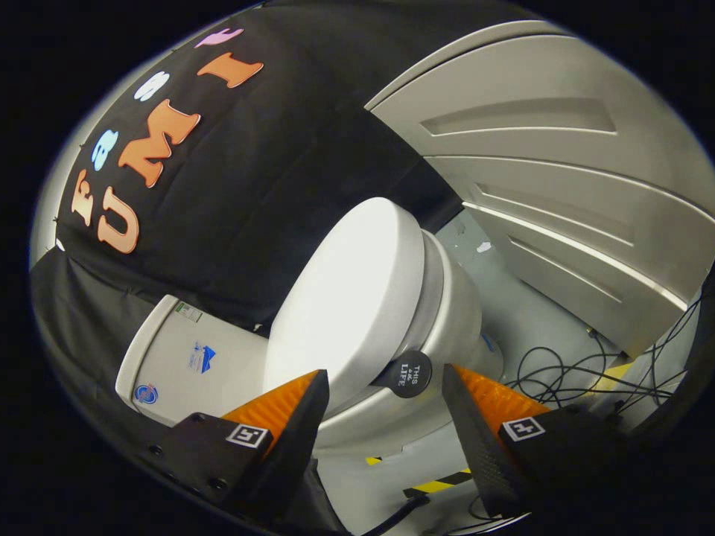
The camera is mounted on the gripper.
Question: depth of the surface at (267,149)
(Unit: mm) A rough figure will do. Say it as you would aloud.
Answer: eight hundred thirty-nine millimetres

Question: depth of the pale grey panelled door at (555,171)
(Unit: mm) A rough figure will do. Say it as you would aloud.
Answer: one hundred forty millimetres

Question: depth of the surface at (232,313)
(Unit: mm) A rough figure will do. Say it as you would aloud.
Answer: one thousand three hundred ninety-three millimetres

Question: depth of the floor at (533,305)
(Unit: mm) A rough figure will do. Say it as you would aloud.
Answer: four hundred eighty-four millimetres

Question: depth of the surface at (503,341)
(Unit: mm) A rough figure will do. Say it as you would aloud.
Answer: five hundred millimetres

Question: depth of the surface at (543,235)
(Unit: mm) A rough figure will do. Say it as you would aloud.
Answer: two hundred forty-five millimetres

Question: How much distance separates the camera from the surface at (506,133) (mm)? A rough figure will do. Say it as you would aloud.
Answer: one hundred fifty-three millimetres

